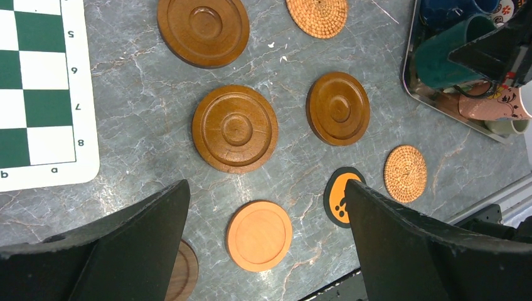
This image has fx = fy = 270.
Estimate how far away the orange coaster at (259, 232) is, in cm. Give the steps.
True span ≈ 8.9 cm
Opposite edges: (259, 200), (259, 271)
Span in pixels = 271 - 200 = 71 px
Depth = focal length × true span / span in pixels = 270 × 8.9 / 71 = 33.8 cm
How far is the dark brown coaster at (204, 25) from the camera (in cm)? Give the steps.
True span ≈ 10.4 cm
Opposite edges: (161, 34), (248, 34)
Span in pixels = 248 - 161 = 87 px
Depth = focal length × true span / span in pixels = 270 × 10.4 / 87 = 32.3 cm
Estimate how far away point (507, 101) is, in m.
0.44
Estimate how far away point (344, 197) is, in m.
0.41
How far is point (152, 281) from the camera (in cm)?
10.0
